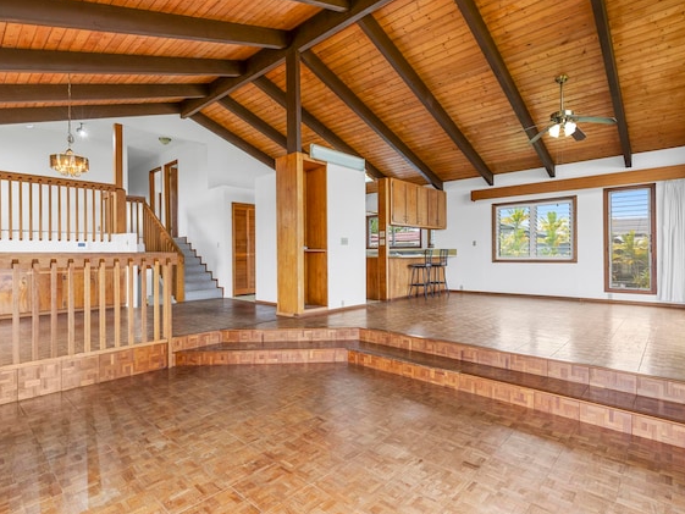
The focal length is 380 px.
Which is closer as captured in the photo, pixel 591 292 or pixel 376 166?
pixel 591 292

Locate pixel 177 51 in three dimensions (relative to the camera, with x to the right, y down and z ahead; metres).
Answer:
(-2.39, -2.98, 5.54)

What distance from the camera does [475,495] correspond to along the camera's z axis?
6.62 feet

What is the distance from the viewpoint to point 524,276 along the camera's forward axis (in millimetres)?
8512

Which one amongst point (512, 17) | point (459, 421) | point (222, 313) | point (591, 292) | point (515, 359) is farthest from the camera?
point (591, 292)

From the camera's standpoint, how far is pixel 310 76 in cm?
684

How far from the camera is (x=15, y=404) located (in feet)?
10.8

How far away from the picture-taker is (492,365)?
3.80 metres

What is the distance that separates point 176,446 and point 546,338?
3844 mm

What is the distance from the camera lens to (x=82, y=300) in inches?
262

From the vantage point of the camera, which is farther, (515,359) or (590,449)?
(515,359)

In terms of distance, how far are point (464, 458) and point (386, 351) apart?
6.79 ft

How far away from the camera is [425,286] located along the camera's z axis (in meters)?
8.66

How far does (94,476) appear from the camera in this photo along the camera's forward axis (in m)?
2.19

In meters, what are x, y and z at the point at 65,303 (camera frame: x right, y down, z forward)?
(-4.73, 0.79, 6.53)

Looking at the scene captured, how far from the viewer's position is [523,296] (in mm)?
8443

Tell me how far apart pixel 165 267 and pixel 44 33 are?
2973 millimetres

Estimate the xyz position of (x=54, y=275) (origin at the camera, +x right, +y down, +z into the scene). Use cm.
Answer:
(-267, 17, 354)

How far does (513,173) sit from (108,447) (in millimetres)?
8713

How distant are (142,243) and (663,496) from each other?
8.90 m

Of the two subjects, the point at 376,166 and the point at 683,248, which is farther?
the point at 376,166

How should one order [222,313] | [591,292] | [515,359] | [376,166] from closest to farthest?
[515,359] < [222,313] < [591,292] < [376,166]

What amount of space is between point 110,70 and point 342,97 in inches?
140
